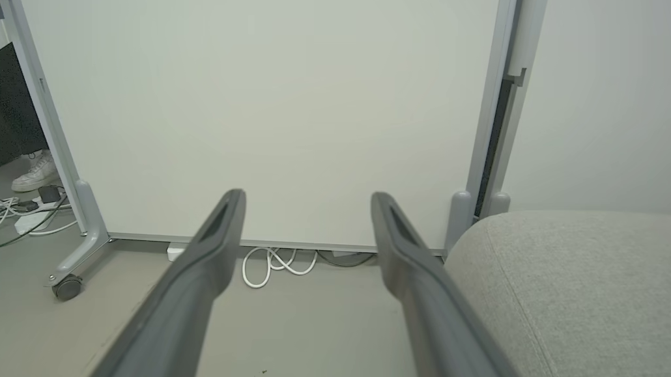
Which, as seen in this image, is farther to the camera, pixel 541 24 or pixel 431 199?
pixel 431 199

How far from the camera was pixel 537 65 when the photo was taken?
1.966 feet

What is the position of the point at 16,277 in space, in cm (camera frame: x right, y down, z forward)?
(-88.8, 25.0, 79.7)

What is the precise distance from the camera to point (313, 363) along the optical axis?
24.21 inches

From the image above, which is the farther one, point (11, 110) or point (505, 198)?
point (11, 110)

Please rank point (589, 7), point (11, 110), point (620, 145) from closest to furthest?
point (589, 7), point (620, 145), point (11, 110)

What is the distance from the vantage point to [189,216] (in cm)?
81.2

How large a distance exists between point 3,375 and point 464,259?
2.881 feet

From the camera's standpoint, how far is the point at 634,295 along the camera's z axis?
29.0cm

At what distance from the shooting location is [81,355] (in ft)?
1.980

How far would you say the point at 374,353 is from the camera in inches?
25.08

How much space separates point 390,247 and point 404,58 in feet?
1.965

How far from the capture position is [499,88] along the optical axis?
0.635 meters

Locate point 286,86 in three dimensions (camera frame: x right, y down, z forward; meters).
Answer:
(-0.101, -0.209, 0.645)

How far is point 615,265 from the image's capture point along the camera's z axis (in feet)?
1.075

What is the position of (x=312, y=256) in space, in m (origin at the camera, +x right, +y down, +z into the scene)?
(-0.068, 0.192, 0.900)

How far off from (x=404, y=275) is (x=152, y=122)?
780 millimetres

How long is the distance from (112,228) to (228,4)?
0.690 metres

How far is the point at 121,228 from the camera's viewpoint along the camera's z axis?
2.791 ft

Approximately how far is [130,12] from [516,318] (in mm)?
804

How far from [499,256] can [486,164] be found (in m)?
0.379

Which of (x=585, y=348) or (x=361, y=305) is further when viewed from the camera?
(x=361, y=305)

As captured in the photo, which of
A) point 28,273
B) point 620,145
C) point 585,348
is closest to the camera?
point 585,348
